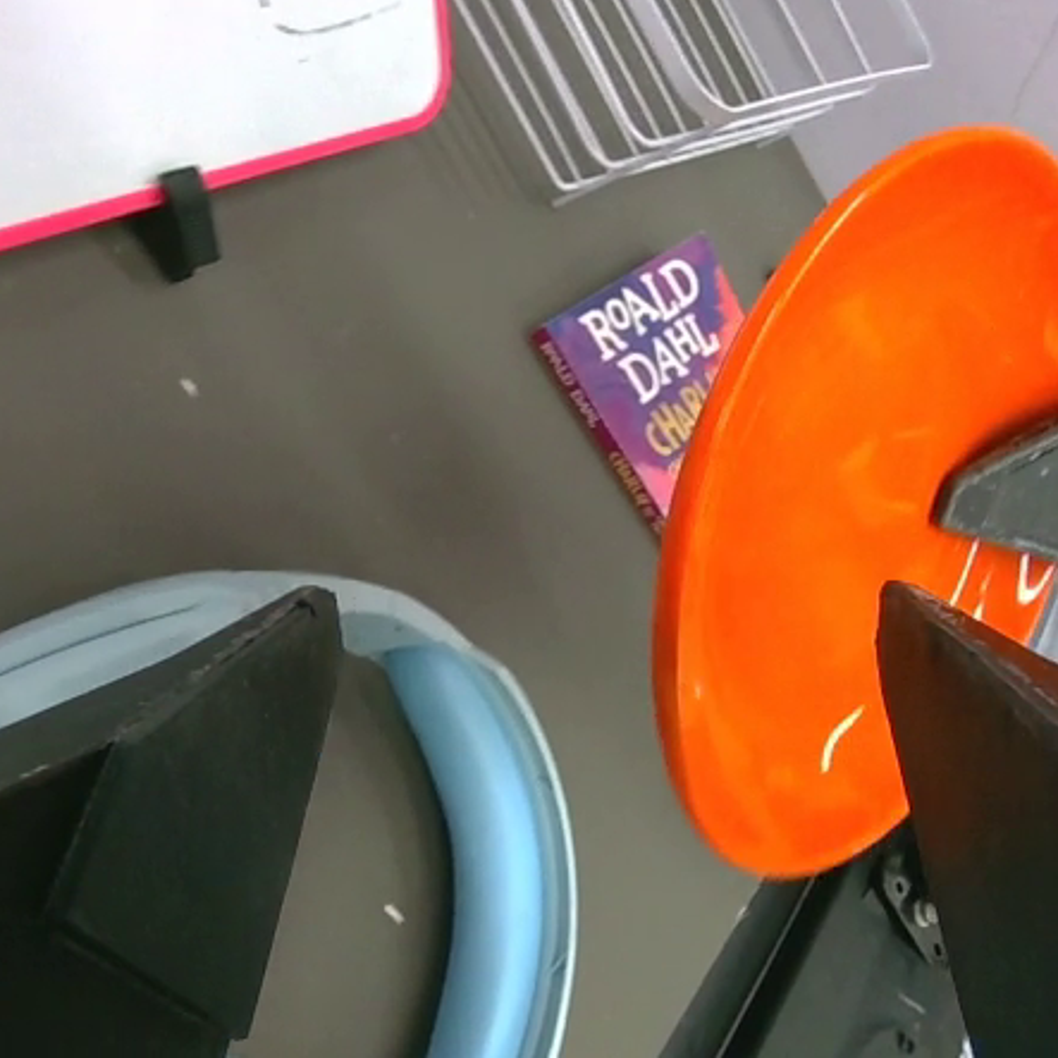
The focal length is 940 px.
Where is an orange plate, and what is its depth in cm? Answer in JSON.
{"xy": [932, 318], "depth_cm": 18.9}
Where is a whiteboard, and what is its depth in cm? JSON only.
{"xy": [25, 65], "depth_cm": 25.0}
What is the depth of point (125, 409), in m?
0.294
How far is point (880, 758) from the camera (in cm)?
20.9
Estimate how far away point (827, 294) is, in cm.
16.5
